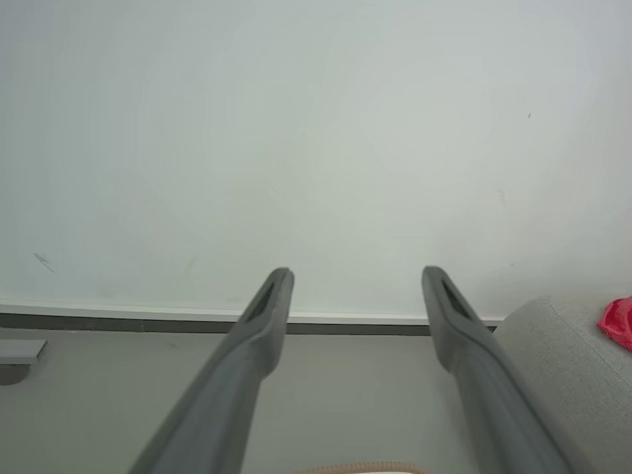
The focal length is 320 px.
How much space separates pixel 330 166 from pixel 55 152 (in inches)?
17.63

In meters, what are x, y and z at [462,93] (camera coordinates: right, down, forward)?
(0.264, -0.259, 0.559)

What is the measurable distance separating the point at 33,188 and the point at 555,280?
1.190 meters

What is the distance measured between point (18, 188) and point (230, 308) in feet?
1.406

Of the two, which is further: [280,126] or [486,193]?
[486,193]

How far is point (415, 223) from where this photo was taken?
68.3 centimetres

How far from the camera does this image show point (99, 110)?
526 millimetres

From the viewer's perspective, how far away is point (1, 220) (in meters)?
0.596

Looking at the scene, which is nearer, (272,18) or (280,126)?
(272,18)

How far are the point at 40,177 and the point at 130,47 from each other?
26.8cm

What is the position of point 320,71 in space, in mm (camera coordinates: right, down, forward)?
(9, -266, 525)

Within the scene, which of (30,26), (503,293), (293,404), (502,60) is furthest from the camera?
(503,293)

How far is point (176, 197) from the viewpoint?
1.990ft

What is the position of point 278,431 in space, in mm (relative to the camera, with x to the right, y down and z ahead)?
(-71, 368, 595)

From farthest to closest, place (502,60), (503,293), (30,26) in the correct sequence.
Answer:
(503,293) → (502,60) → (30,26)

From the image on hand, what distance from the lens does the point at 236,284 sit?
71.6 centimetres

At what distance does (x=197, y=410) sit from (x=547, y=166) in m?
0.804

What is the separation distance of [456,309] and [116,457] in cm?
66.4

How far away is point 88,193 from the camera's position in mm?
587

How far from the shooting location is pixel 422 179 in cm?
63.4

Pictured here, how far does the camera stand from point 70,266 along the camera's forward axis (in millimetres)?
653

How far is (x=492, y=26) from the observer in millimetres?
508
